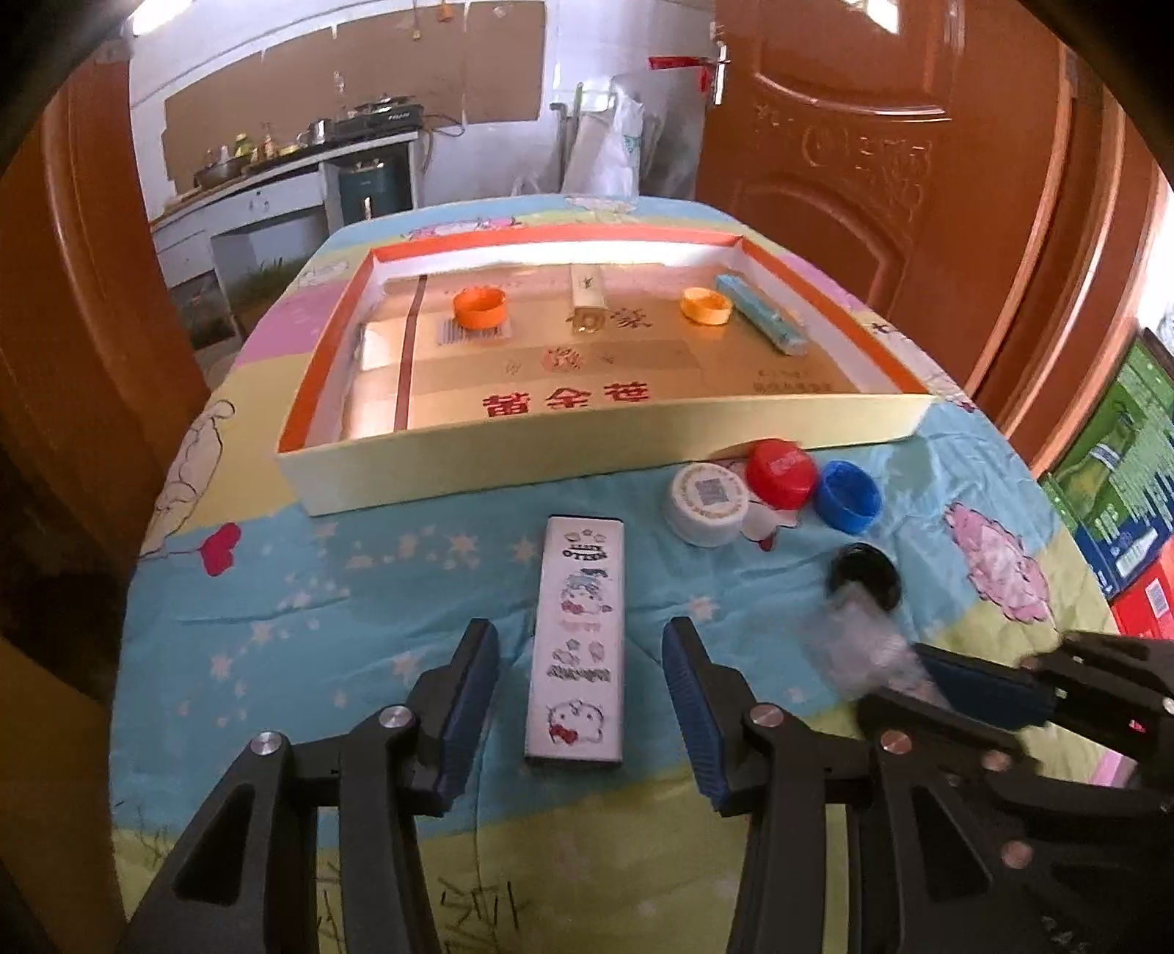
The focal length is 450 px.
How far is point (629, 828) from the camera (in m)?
0.10
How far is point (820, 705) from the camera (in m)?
0.12
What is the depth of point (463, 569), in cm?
14.2
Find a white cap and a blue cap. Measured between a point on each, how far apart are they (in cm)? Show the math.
White cap: at (706, 501), depth ≈ 15.0 cm
Blue cap: at (850, 501), depth ≈ 16.5 cm
Gap in the image plane ≈ 6.9 cm
Depth gap = 16.5 - 15.0 = 1.5 cm
Total distance = √(gap in the image plane² + depth gap²) = √(6.9² + 1.5²) = 7.1 cm
